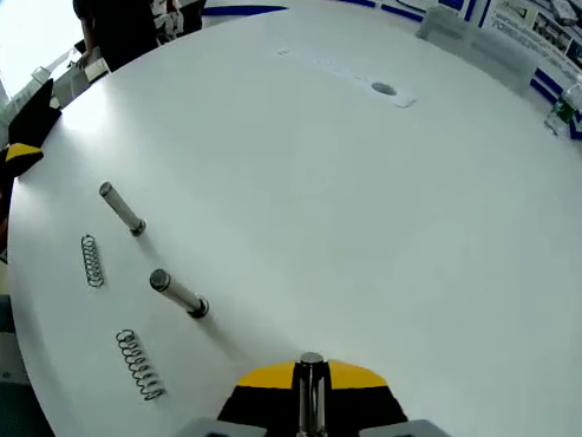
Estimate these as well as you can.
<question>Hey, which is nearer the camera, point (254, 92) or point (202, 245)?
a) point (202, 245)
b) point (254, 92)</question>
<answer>a</answer>
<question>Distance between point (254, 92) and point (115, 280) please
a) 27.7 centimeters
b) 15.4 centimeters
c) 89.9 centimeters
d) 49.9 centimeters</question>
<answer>a</answer>
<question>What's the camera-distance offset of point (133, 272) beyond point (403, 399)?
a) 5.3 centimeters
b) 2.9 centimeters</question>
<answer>a</answer>
